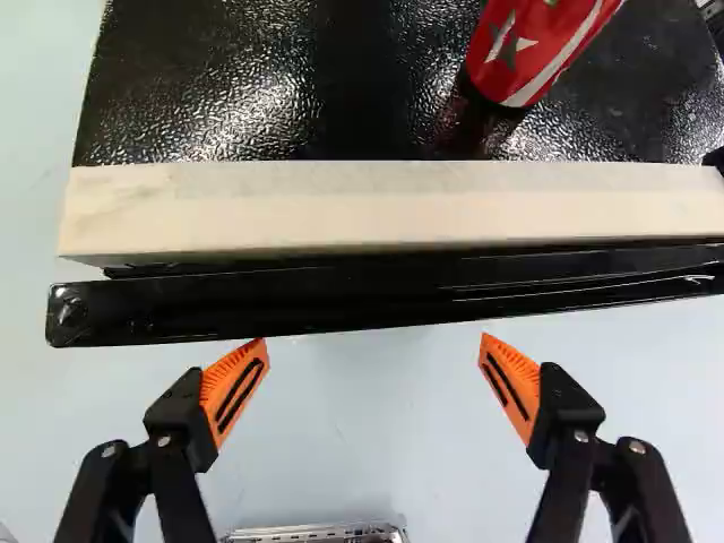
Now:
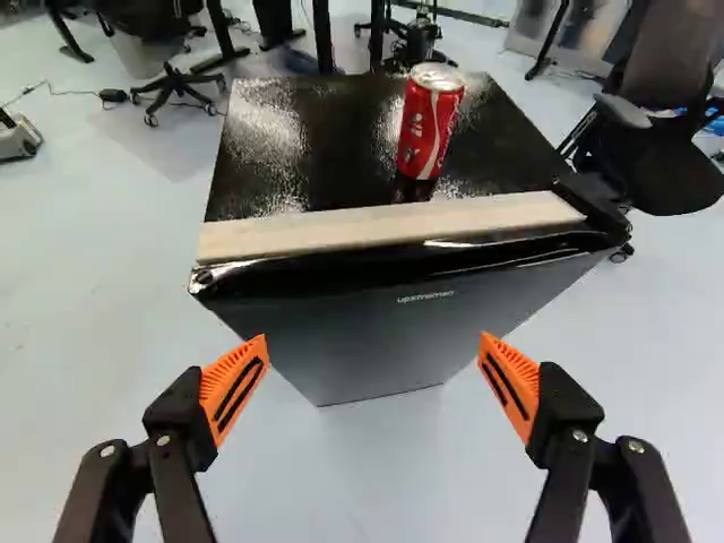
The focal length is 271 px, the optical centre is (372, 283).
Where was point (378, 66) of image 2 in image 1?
out of view
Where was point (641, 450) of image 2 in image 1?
on the gripper
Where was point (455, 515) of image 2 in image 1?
[425, 430]
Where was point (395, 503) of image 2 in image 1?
[373, 417]
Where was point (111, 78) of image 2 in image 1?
out of view
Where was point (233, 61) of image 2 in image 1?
out of view
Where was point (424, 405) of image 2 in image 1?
[413, 336]
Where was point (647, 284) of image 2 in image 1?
hidden
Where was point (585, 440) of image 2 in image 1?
on the gripper
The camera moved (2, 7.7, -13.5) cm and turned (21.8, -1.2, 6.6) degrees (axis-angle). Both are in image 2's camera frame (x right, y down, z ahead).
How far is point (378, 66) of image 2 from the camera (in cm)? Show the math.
Same point in image 1: out of view, so can't triangulate
Depth ≈ 207.4 cm
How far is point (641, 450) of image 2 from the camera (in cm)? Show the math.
Same point in image 1: it moves with the camera, so can't triangulate
Depth ≈ 9.6 cm
